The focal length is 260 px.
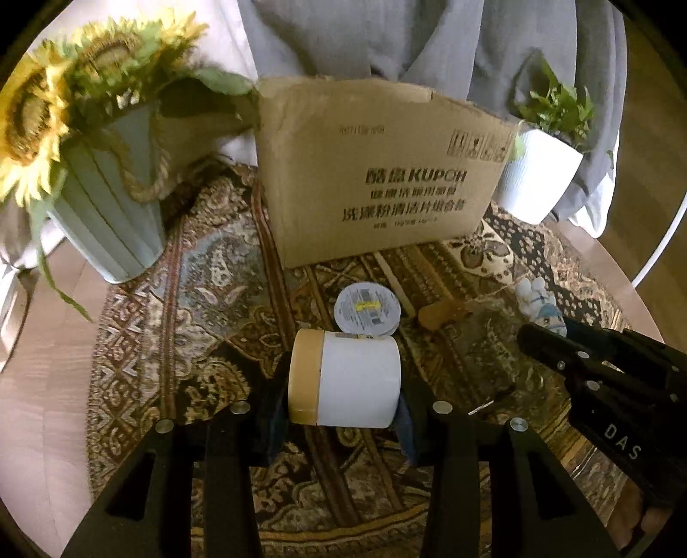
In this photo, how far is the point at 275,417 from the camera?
0.242 feet

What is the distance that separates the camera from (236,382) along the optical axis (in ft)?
0.542

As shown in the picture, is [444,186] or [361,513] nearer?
[361,513]

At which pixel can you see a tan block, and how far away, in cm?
(438, 313), 20.3 cm

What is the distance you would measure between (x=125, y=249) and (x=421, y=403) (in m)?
0.269

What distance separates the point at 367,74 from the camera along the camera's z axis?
263 millimetres

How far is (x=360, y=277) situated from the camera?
0.770ft

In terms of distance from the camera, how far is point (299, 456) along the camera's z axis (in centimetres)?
13.7

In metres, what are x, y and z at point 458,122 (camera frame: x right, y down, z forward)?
(0.090, -0.130, 0.158)

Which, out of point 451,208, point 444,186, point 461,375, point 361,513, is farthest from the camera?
point 451,208

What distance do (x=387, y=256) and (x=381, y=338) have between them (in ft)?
0.532

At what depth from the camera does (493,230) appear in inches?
12.16

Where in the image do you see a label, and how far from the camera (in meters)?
(367, 310), 0.190 meters

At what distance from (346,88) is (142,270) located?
253mm

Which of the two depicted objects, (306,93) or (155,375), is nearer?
(306,93)

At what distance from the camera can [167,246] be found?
24.7 centimetres

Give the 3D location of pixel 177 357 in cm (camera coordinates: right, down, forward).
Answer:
(-12.6, 5.1, 17.1)

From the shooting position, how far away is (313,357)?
0.090 meters

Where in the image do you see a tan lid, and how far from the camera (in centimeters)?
(305, 377), 8.7 centimeters
